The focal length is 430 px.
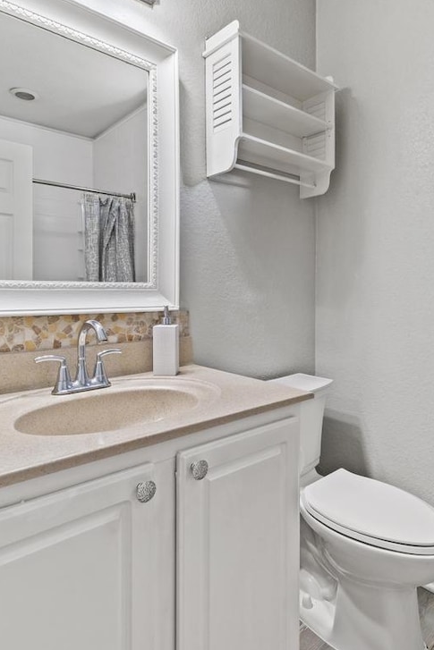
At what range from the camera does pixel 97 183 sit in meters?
1.31

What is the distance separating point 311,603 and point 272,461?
85 centimetres

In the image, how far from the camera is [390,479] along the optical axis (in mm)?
1834

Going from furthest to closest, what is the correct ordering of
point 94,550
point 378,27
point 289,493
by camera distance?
point 378,27 > point 289,493 > point 94,550

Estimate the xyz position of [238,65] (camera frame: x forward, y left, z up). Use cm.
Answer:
(142, -7, 90)

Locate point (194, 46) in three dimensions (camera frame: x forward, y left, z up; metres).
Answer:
(1.50, 0.08, 1.01)

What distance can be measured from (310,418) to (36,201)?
49.1 inches

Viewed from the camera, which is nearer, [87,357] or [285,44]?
[87,357]

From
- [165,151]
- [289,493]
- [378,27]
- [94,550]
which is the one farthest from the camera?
[378,27]

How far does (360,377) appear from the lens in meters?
1.92

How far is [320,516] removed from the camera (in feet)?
4.63

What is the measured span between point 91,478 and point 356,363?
1423mm

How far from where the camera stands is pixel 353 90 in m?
1.84

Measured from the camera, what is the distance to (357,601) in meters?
1.41

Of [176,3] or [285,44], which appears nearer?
[176,3]

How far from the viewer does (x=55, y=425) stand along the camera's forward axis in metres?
1.10

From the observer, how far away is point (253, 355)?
70.6 inches

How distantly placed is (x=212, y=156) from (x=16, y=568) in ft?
4.36

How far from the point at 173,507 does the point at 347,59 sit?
1952 millimetres

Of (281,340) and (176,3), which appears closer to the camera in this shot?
(176,3)

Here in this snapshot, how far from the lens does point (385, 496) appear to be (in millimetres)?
1495

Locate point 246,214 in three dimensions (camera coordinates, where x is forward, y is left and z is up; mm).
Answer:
(1723, -121, 456)

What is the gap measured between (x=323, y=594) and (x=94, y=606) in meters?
1.10
